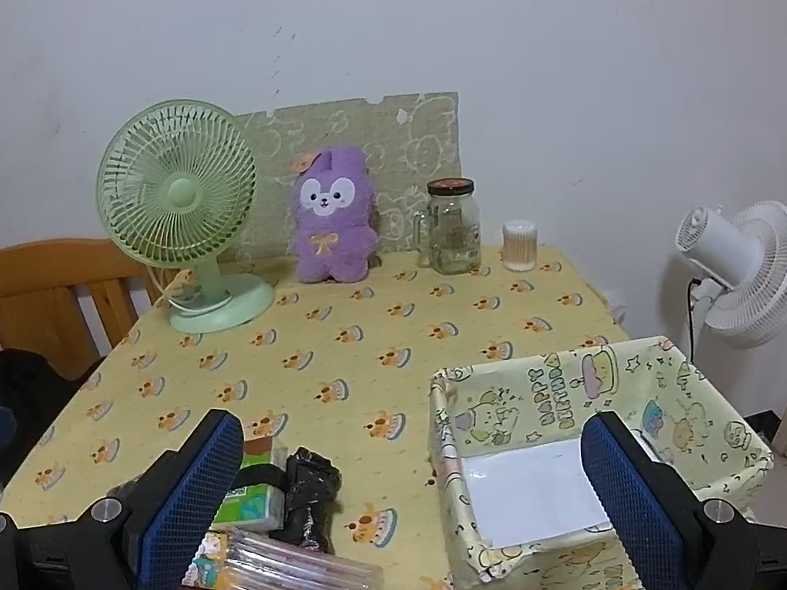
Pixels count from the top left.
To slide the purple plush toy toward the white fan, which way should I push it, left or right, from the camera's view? right
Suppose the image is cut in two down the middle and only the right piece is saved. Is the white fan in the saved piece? yes
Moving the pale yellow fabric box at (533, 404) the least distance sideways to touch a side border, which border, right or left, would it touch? right
